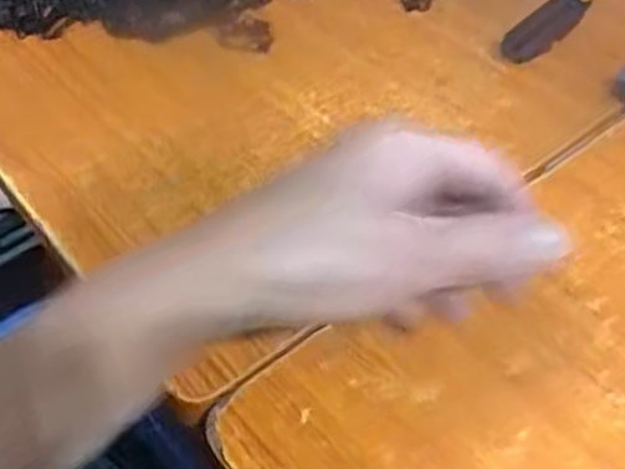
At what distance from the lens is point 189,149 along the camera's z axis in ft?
1.601

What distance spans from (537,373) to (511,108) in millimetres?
197

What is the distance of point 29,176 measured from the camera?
0.480 meters

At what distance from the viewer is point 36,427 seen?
0.976 feet

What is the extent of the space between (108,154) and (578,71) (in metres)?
0.306

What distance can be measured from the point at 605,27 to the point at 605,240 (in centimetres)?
20.7

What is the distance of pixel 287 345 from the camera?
15.37 inches

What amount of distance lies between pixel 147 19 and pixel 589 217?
0.336 meters

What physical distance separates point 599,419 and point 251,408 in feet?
0.498

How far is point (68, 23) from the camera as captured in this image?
0.594m

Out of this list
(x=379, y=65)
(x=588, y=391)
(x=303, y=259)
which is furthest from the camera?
(x=379, y=65)

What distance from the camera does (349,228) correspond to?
27.9cm

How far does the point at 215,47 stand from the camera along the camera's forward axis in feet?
1.791

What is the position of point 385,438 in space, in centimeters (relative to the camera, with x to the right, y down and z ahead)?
(3.2, 8.8, 35.9)

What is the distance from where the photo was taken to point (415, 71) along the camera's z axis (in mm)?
523

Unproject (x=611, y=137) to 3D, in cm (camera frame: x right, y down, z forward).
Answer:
(17.2, -5.6, 47.6)

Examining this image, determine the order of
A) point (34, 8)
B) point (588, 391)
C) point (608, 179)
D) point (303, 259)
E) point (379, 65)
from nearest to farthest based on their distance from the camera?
1. point (303, 259)
2. point (588, 391)
3. point (608, 179)
4. point (379, 65)
5. point (34, 8)

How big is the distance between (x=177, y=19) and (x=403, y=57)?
0.166 meters

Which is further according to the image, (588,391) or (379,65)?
(379,65)

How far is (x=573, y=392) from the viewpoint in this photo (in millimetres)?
369

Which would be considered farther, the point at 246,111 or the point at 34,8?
the point at 34,8

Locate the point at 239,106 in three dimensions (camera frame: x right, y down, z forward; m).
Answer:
(-0.045, -0.078, 0.499)
